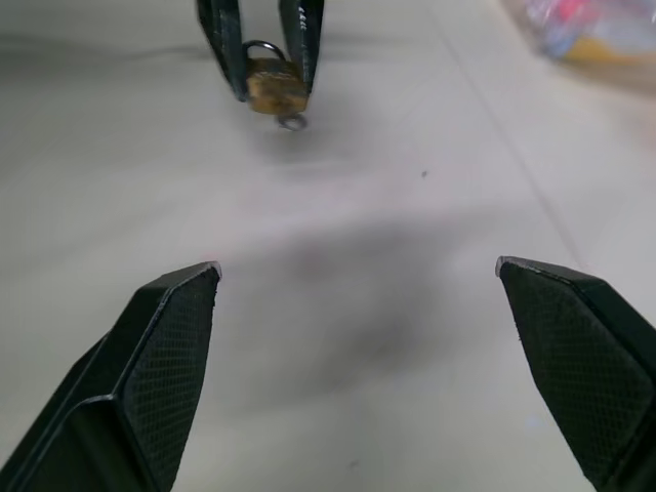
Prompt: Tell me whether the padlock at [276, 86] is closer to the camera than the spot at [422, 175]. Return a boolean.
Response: True

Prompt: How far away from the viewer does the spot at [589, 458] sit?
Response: Approximately 6.9 cm

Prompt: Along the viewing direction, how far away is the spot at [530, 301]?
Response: Approximately 8.8 cm

